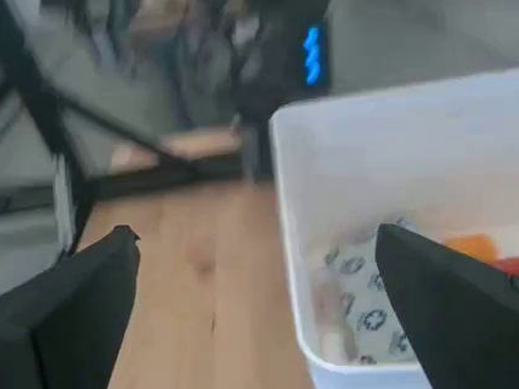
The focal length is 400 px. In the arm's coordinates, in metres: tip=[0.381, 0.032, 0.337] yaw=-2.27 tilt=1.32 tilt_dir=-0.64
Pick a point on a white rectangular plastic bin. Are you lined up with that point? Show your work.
White rectangular plastic bin: at (328, 204)
Spot straight below the gripper: below the picture
Gap right in the picture ≈ 0.060 m
Gap up in the picture ≈ 0.311 m
Picture right, in the arm's axes = (cos(yaw), sin(yaw)) = (cos(-2.27), sin(-2.27)) = (-0.644, -0.765)
Picture up, in the arm's axes = (-sin(yaw), cos(yaw)) = (0.765, -0.644)
Move = gap right × picture right + gap up × picture up = 0.060 × (-0.644, -0.765) + 0.311 × (0.765, -0.644) = (0.199, -0.246) m
New position = tip + move = (0.381, 0.032) + (0.199, -0.246) = (0.580, -0.214) m
Distance to move = √(0.199² + (-0.246)²) = 0.316 m
Lined up (within 0.02 m)? 0.316 ≥ 0.02, so no
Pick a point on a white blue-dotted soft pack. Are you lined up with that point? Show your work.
White blue-dotted soft pack: at (358, 302)
Spot straight below the gripper: below the picture
Gap right in the picture ≈ 0.074 m
Gap up in the picture ≈ 0.221 m
Picture right, in the arm's axes = (cos(yaw), sin(yaw)) = (cos(-2.27), sin(-2.27)) = (-0.644, -0.765)
Picture up, in the arm's axes = (-sin(yaw), cos(yaw)) = (0.765, -0.644)
Move = gap right × picture right + gap up × picture up = 0.074 × (-0.644, -0.765) + 0.221 × (0.765, -0.644) = (0.121, -0.199) m
New position = tip + move = (0.381, 0.032) + (0.121, -0.199) = (0.502, -0.167) m
Distance to move = √(0.121² + (-0.199)²) = 0.233 m
Lined up (within 0.02 m)? 0.233 ≥ 0.02, so no
